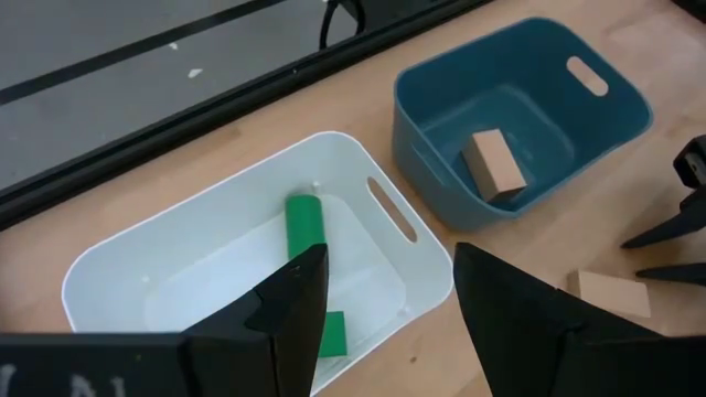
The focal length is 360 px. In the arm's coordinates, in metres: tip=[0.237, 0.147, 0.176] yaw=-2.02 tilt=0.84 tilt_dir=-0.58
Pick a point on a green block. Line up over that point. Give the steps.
Green block: at (334, 346)
Spot straight below the gripper: (338, 334)
Offset right in the picture ≈ -0.002 m
Offset up in the picture ≈ -0.008 m
Picture right, in the arm's axes = (cos(yaw), sin(yaw)) = (cos(-2.02), sin(-2.02)) = (-0.434, -0.901)
Picture up, in the arm's axes = (-sin(yaw), cos(yaw)) = (0.901, -0.434)
Move = offset right × picture right + offset up × picture up = -0.002 × (-0.434, -0.901) + (-0.008) × (0.901, -0.434) = (-0.006, 0.005) m
New position = tip + move = (0.237, 0.147) + (-0.006, 0.005) = (0.231, 0.152) m
Distance to move = √((-0.006)² + 0.005²) = 0.008 m
Lined up already (within 0.02 m)? 0.008 < 0.02, so yes
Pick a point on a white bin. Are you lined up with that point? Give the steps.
White bin: at (150, 280)
Spot straight below the gripper: (338, 334)
Offset right in the picture ≈ -0.138 m
Offset up in the picture ≈ 0.037 m
Picture right, in the arm's axes = (cos(yaw), sin(yaw)) = (cos(-2.02), sin(-2.02)) = (-0.434, -0.901)
Picture up, in the arm's axes = (-sin(yaw), cos(yaw)) = (0.901, -0.434)
Move = offset right × picture right + offset up × picture up = -0.138 × (-0.434, -0.901) + 0.037 × (0.901, -0.434) = (0.093, 0.108) m
New position = tip + move = (0.237, 0.147) + (0.093, 0.108) = (0.330, 0.255) m
Distance to move = √(0.093² + 0.108²) = 0.143 m
Lined up (within 0.02 m)? 0.143 ≥ 0.02, so no
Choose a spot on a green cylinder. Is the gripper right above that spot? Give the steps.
Green cylinder: at (302, 205)
Spot straight below the gripper: (338, 334)
Offset right in the picture ≈ -0.031 m
Offset up in the picture ≈ 0.098 m
Picture right, in the arm's axes = (cos(yaw), sin(yaw)) = (cos(-2.02), sin(-2.02)) = (-0.434, -0.901)
Picture up, in the arm's axes = (-sin(yaw), cos(yaw)) = (0.901, -0.434)
Move = offset right × picture right + offset up × picture up = -0.031 × (-0.434, -0.901) + 0.098 × (0.901, -0.434) = (0.102, -0.015) m
New position = tip + move = (0.237, 0.147) + (0.102, -0.015) = (0.339, 0.132) m
Distance to move = √(0.102² + (-0.015)²) = 0.103 m
Lined up (within 0.02 m)? 0.103 ≥ 0.02, so no
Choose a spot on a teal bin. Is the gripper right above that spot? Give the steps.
Teal bin: at (501, 84)
Spot straight below the gripper: (338, 334)
Offset right in the picture ≈ 0.173 m
Offset up in the picture ≈ 0.262 m
Picture right, in the arm's axes = (cos(yaw), sin(yaw)) = (cos(-2.02), sin(-2.02)) = (-0.434, -0.901)
Picture up, in the arm's axes = (-sin(yaw), cos(yaw)) = (0.901, -0.434)
Move = offset right × picture right + offset up × picture up = 0.173 × (-0.434, -0.901) + 0.262 × (0.901, -0.434) = (0.161, -0.270) m
New position = tip + move = (0.237, 0.147) + (0.161, -0.270) = (0.398, -0.123) m
Distance to move = √(0.161² + (-0.270)²) = 0.314 m
Lined up (within 0.02 m)? 0.314 ≥ 0.02, so no
